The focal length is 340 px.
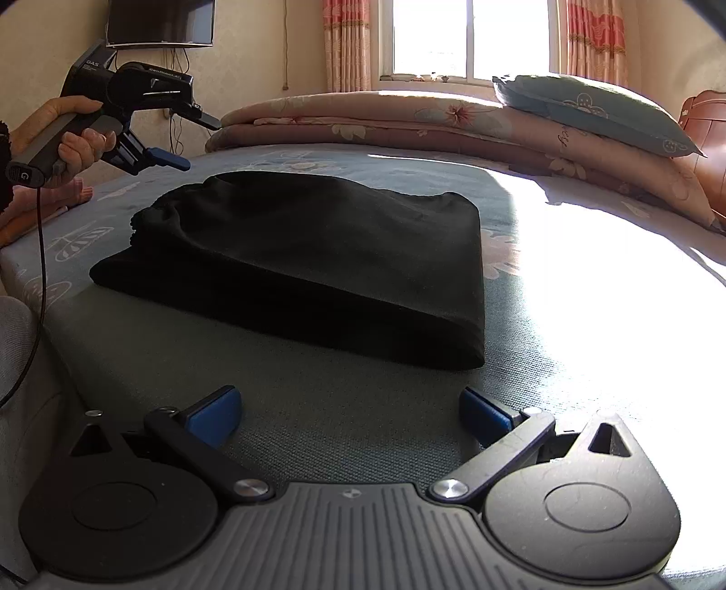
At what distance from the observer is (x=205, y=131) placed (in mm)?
1766

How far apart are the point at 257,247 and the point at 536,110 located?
98.8 cm

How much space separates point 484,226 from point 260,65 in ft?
8.180

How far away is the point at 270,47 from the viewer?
1947 mm

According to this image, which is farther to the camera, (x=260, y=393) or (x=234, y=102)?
(x=234, y=102)

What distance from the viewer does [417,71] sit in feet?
7.259

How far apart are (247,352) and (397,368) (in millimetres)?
85

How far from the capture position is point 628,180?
716mm

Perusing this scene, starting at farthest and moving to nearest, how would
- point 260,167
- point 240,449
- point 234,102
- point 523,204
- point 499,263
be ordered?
point 234,102 → point 260,167 → point 523,204 → point 499,263 → point 240,449

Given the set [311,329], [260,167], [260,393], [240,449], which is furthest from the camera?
[260,167]

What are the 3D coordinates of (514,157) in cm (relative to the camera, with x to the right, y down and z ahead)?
(49.4, -47.4, 87.2)

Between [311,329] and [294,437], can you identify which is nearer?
[294,437]

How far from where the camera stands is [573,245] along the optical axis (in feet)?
1.078

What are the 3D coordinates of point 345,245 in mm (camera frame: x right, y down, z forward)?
(-4, -46, 229)

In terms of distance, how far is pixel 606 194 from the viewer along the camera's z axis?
2.131ft

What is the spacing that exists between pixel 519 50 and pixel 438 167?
2.293 meters

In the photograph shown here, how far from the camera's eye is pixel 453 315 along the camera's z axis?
0.599ft

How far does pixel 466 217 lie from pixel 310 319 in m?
0.217

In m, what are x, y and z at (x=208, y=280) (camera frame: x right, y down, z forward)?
(-0.100, -0.022, 0.221)

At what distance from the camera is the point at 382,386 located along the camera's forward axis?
166 mm

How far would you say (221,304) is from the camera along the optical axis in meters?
0.216

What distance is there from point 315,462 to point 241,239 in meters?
0.177

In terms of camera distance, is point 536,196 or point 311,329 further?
point 536,196
